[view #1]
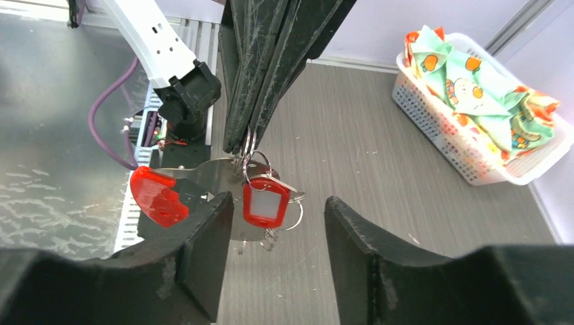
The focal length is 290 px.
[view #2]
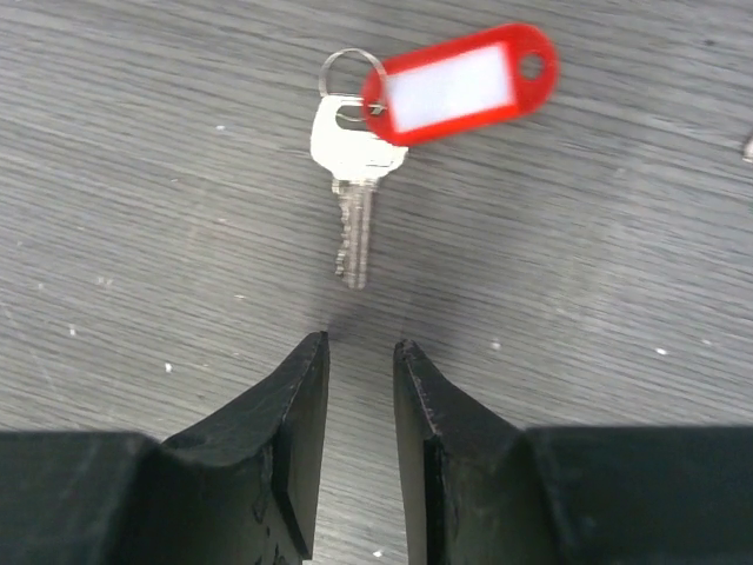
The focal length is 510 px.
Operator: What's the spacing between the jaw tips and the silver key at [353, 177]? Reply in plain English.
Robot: It measures 50 mm.
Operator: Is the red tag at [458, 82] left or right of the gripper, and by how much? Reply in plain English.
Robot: My estimate is 25 mm to the right.
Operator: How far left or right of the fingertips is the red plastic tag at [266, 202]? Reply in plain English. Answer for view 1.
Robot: Something like 6 mm to the left.
